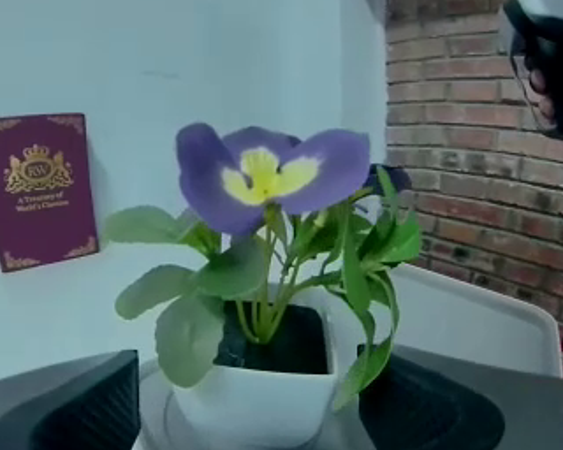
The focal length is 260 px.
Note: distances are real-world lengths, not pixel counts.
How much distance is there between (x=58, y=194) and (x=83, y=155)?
0.220 feet

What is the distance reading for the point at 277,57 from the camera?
0.589 m

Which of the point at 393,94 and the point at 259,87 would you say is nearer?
the point at 259,87

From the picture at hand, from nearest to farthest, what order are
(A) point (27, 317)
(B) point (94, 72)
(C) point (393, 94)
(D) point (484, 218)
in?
(A) point (27, 317) → (B) point (94, 72) → (D) point (484, 218) → (C) point (393, 94)

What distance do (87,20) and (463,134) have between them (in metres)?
0.809

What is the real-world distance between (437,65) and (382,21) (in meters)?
0.204

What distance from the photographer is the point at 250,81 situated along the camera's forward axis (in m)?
0.555

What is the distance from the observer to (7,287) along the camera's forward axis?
23.6 cm

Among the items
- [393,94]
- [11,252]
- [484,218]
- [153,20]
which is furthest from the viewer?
[393,94]

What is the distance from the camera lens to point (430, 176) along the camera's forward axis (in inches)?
25.52

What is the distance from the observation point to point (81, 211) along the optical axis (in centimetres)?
33.0

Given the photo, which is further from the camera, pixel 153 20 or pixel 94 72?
pixel 153 20

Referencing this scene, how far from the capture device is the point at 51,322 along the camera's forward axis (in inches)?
8.52

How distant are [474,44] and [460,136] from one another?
22.6 centimetres

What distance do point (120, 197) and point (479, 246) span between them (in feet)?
2.629

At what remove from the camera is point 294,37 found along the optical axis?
0.604m

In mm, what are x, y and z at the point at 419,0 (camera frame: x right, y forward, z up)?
(379, 544, 584)

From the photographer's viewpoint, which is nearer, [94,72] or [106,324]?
[106,324]

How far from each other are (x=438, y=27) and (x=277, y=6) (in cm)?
41.1

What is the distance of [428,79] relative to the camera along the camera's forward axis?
59.6 cm

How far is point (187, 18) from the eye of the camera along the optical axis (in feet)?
1.389

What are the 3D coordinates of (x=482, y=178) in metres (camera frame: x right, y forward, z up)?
(0.480, 0.558, 0.109)

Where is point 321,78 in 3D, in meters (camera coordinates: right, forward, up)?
(0.100, 0.591, 0.351)
